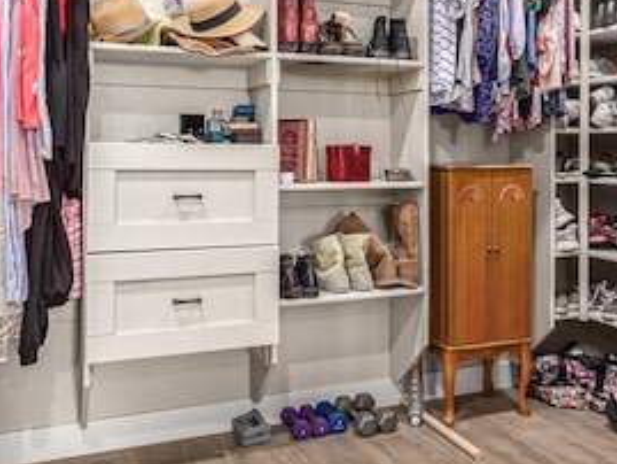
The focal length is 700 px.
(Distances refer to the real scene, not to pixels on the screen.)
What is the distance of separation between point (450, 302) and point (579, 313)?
28.4 inches

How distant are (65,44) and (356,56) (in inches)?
41.4

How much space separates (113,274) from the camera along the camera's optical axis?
231 centimetres

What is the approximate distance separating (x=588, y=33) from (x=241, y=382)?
2.06 metres

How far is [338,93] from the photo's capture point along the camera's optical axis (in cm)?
289

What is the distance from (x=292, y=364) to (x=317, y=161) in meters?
0.83

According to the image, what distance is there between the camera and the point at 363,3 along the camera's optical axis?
2.89 m

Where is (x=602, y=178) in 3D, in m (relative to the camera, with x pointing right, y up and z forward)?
(1.24, 0.23, 2.94)

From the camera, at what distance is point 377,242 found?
9.19ft

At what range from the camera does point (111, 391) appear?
2.67m

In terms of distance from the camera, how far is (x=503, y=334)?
2.83m

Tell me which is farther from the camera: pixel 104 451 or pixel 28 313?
pixel 104 451

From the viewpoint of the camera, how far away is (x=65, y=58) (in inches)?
84.1

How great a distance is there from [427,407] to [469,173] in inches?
39.4

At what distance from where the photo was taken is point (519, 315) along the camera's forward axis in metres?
2.85

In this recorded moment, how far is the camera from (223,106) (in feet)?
8.91

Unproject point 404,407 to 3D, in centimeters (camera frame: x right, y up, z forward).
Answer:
(40, -71, 298)

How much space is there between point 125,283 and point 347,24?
1285mm

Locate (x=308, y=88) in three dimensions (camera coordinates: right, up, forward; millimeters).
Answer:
(2, 589, 2834)
